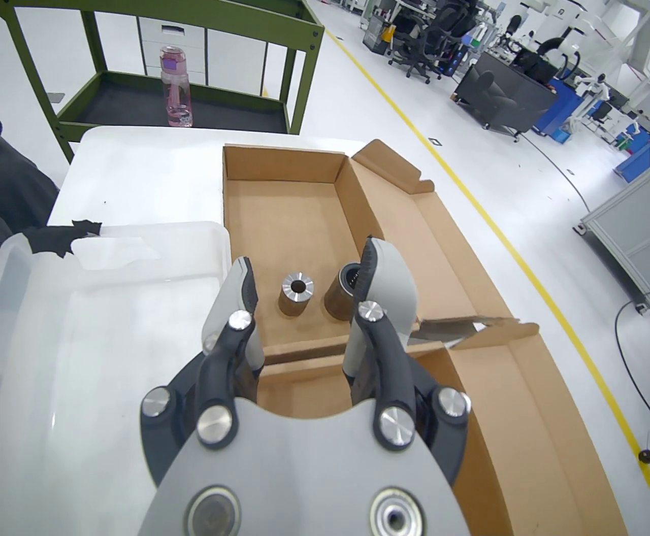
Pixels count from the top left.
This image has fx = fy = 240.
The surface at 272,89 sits 2.01 m from the camera.
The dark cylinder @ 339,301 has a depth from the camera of 0.30 m.
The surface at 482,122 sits 2.95 m from the camera.
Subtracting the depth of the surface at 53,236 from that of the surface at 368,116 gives 1.91 m.
